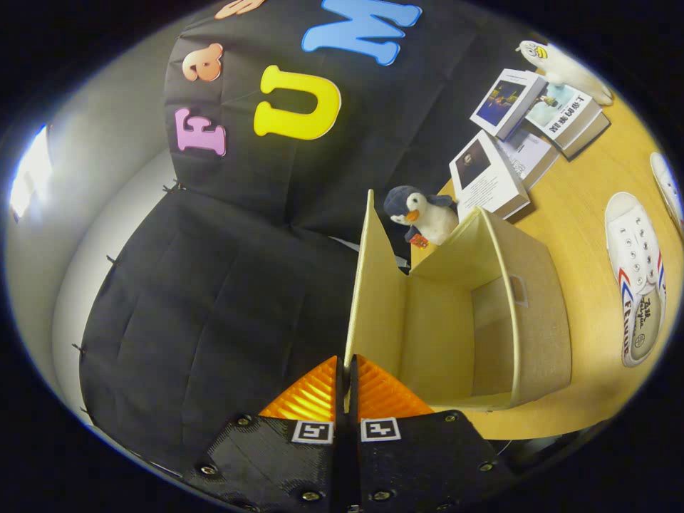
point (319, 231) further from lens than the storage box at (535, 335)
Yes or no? yes
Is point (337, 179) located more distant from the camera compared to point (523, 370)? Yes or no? yes
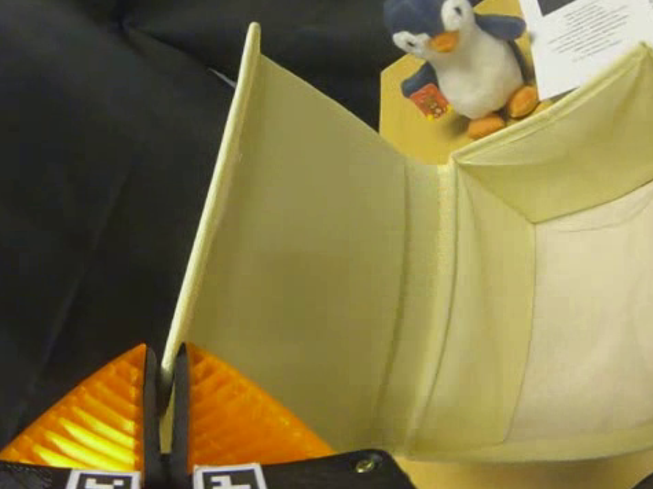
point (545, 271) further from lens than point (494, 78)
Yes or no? no
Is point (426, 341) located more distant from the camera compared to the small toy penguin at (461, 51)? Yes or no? no
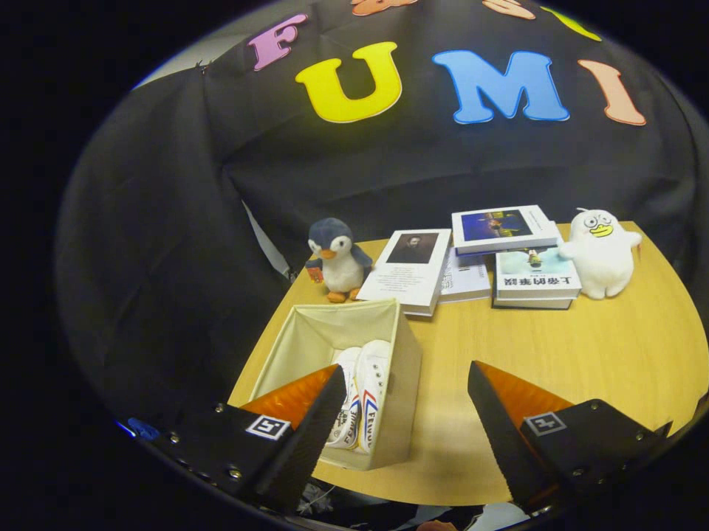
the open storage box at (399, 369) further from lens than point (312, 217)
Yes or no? no
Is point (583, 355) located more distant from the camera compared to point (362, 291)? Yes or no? no
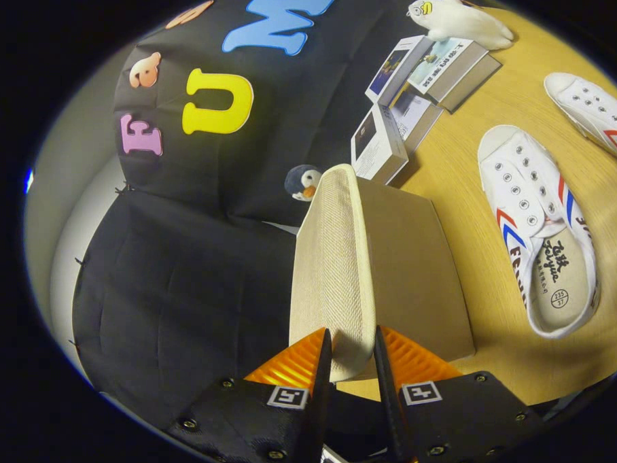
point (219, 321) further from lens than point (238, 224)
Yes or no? no
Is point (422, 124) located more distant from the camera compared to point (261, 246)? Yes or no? no
